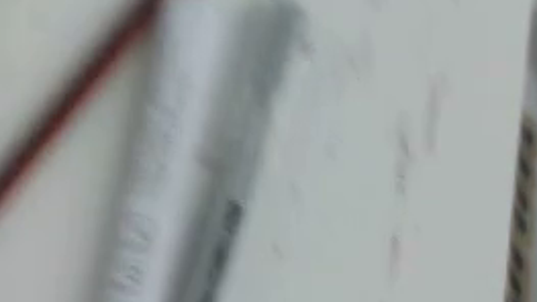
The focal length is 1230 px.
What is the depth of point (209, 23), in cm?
31.6
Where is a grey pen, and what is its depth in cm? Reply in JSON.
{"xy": [270, 27], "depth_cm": 31.4}
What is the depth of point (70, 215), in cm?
32.4
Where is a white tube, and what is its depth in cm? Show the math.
Location: (162, 174)
Endpoints: (103, 286), (165, 300)
Apparent size = √((165 - 103)² + (300 - 286)²) = 64 px
True size ≈ 1.6 cm
Distance from the camera = focal length × true size / apparent size = 1230 × 1.6 / 64 = 30.8 cm
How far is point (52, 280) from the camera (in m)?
0.324
